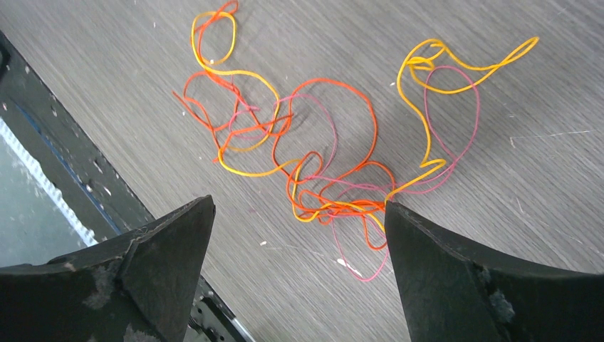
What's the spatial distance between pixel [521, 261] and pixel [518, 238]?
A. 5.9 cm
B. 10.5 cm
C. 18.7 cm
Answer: C.
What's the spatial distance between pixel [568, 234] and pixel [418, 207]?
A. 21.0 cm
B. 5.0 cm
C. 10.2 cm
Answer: C.
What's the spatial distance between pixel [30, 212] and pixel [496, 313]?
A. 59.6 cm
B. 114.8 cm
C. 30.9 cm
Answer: A.
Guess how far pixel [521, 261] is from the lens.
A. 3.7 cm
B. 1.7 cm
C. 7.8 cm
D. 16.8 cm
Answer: C.
